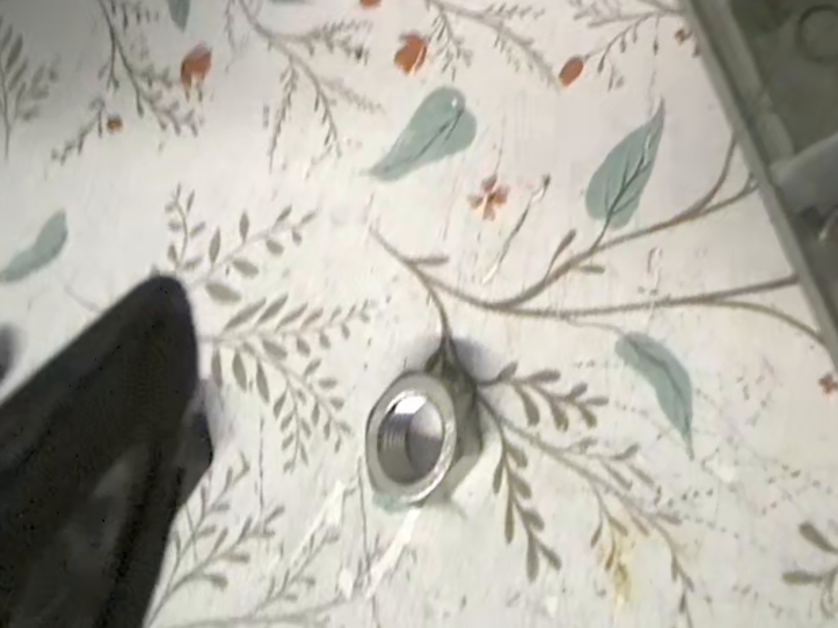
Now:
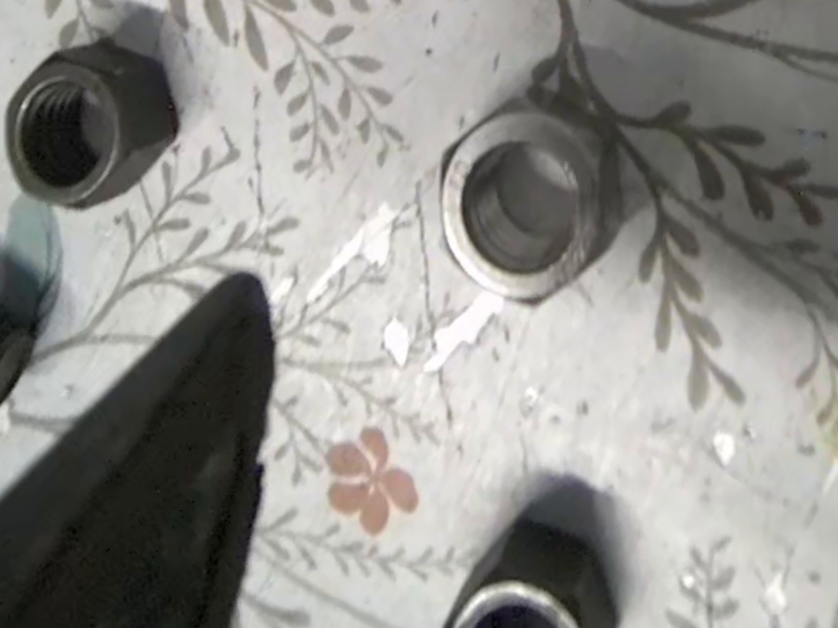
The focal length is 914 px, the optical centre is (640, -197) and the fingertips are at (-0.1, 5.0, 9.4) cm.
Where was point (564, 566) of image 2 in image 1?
out of view
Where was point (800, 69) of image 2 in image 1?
[576, 324]
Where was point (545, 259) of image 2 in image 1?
[423, 472]
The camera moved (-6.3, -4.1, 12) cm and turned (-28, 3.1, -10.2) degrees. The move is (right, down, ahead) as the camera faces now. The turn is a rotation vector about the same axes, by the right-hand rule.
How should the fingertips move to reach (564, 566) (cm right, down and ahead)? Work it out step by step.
Match in image 1: out of view, so can't triangulate
Estimated depth ≈ 12.7 cm
Right of the camera ≈ -1.0 cm
Down from the camera ≈ 9.9 cm
Offset = (right, down, depth) - fingertips = (-1.0, 9.9, 12.7) - (-0.1, 5.0, 9.4) = (-0.9, 4.9, 3.3) cm
Would closing now pinch that exact spot? no
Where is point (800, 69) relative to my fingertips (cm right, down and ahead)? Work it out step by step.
Match in image 1: (576, 324)
Lens distortion: small
Without the rotation = (576, 324) rotated by (28, -3.1, 10.2) degrees = (494, -187)
Parallax in x = 494 - 800 = -306 px
Pixels from centre = 494 - 640 = -146 px
Depth = (focal length · move right - pixels from centre · move ahead) / parallax = (914 · (-6.3) - (-146) · 12) / (-306) = (-5758.2 - (-1752)) / (-306) = -4006.2 / (-306) = 13.1 cm
Right of the camera ≈ 2.3 cm
Down from the camera ≈ 3.6 cm
Offset = (right, down, depth) - fingertips = (2.3, 3.6, 13.1) - (-0.1, 5.0, 9.4) = (2.4, -1.4, 3.7) cm
Would closing now pinch that exact spot? no
